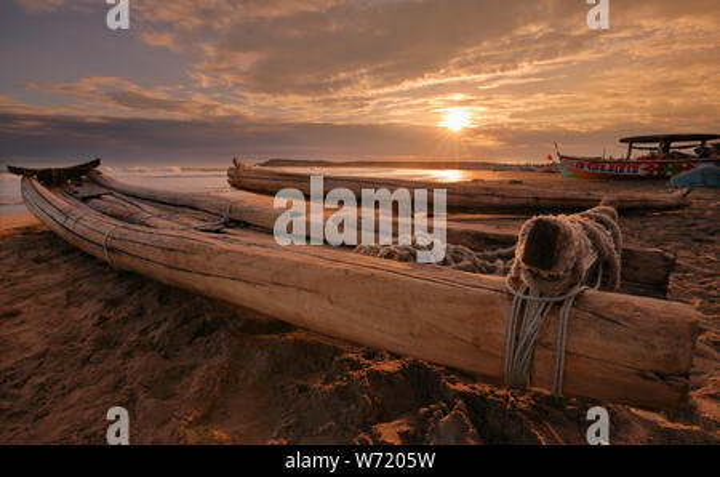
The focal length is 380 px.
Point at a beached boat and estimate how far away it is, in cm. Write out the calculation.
Location: (362, 287)
Endpoints: (26, 200), (684, 373)
Size in the image = √((684 - 26)² + (373 - 200)²) = 680 px
Physical size ≈ 276.2 cm
Depth = focal length · physical size / size in the image = 380 · 276.2 / 680 = 154.3 cm
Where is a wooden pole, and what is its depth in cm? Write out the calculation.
Location: (469, 236)
Endpoints: (95, 178), (671, 269)
Size in the image = √((671 - 95)² + (269 - 178)²) = 583 px
Physical size ≈ 370.7 cm
Depth = focal length · physical size / size in the image = 380 · 370.7 / 583 = 241.6 cm
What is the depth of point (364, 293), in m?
1.479
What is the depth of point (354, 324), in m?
1.521
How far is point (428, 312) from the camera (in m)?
1.385
